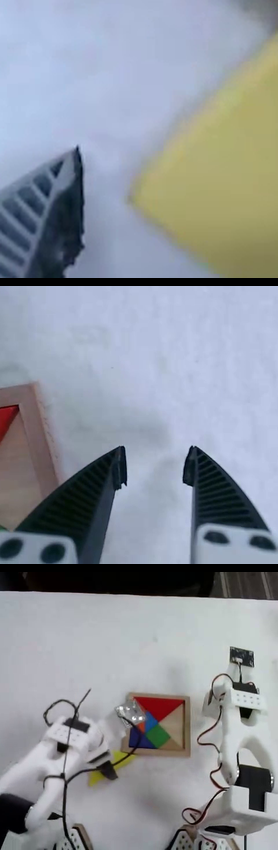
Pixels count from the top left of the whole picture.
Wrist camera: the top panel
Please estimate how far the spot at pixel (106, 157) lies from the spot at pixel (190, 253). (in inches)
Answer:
about 1 inch
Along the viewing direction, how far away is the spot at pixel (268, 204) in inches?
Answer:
about 5 inches
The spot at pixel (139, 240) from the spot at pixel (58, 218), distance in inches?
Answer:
about 1 inch
